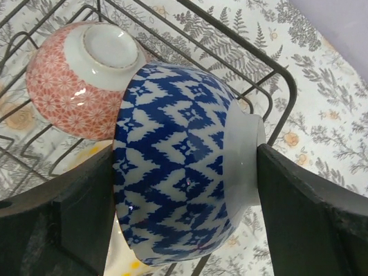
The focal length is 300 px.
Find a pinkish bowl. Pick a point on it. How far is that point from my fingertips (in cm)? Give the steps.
Where the fingertips would meet: at (188, 150), depth ≈ 14.9 cm
Pinkish bowl: at (81, 79), depth ≈ 23.0 cm
Forward = object depth − fingertip depth = 23.0 − 14.9 = 8.1 cm
Right of the fingertips ≈ -8.3 cm
Down from the fingertips ≈ -4.5 cm
Straight-line distance = √(forward² + right² + down²) = √(8.1² + (-8.3)² + (-4.5)²) = 12.4 cm
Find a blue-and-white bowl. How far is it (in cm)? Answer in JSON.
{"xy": [178, 159], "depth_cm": 11.4}
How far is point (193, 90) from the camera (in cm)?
13.0
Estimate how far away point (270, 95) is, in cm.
37.0
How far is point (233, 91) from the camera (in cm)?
35.6
